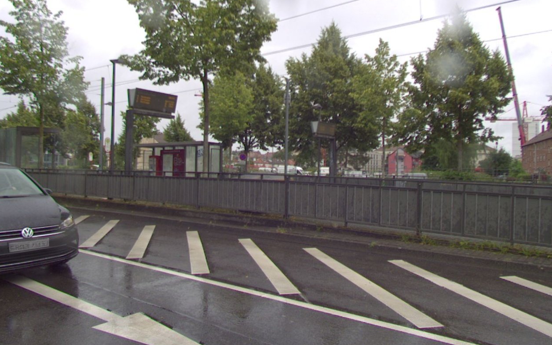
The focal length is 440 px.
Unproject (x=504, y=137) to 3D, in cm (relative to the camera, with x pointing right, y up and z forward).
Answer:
(1512, 225, 2972)

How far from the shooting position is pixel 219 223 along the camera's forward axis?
1029 cm

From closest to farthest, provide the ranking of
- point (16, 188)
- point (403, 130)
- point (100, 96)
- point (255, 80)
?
point (16, 188) → point (403, 130) → point (100, 96) → point (255, 80)

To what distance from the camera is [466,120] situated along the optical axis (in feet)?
99.9

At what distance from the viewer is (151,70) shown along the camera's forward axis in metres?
12.4

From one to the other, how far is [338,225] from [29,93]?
14284 millimetres

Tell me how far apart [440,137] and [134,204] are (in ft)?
83.7

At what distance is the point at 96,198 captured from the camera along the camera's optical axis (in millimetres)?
14708

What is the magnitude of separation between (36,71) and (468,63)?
24.2m

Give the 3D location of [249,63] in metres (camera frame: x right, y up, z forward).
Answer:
(-0.69, 2.71, 11.14)

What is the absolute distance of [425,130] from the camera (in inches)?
1260

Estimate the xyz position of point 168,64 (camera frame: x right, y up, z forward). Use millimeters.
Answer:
(-3145, 3073, 12569)

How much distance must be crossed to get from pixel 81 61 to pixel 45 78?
1867mm

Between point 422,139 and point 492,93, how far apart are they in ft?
18.4

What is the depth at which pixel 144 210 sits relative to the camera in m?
12.3

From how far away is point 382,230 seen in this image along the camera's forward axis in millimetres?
8323

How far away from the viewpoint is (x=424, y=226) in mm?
7631

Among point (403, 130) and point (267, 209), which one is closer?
point (267, 209)

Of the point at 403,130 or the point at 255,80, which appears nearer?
the point at 403,130

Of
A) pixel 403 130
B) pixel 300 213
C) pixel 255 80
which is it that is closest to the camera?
pixel 300 213

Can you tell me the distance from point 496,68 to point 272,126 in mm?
18769

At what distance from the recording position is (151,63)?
12.5 m

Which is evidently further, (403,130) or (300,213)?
(403,130)
